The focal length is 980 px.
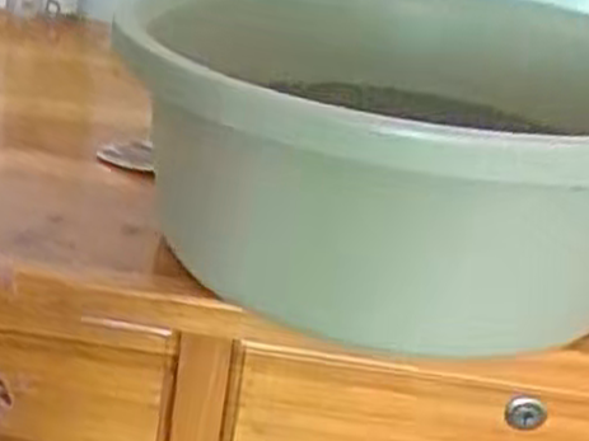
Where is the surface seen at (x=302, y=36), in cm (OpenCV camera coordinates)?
(0.5, -13.2, 71.2)

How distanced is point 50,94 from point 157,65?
16.51 inches

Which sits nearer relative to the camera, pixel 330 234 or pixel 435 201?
pixel 435 201

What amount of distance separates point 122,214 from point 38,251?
0.08 m

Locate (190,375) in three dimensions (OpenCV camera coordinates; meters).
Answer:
(-0.061, 0.091, 0.568)

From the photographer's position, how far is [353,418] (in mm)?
579

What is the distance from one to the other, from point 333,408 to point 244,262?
101mm

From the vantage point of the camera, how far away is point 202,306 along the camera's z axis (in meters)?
0.54

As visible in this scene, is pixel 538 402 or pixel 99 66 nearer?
pixel 538 402

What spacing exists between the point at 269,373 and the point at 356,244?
98 millimetres

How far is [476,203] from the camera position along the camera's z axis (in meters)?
0.45

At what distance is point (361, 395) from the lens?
1.870 feet

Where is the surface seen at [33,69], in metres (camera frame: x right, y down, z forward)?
(-0.250, -0.146, 0.925)

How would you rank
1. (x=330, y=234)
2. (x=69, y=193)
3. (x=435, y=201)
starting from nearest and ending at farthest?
1. (x=435, y=201)
2. (x=330, y=234)
3. (x=69, y=193)

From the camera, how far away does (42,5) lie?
1.00 metres

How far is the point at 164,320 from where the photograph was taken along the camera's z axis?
1.801 feet

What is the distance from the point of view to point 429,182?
0.43m

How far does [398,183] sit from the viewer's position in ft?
1.45

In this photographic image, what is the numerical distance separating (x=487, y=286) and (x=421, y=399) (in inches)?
3.12

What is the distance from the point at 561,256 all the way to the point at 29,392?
1.028 ft

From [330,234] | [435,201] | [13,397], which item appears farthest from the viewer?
[13,397]

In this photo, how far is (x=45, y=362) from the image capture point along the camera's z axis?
1.870ft

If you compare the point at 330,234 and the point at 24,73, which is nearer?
the point at 330,234
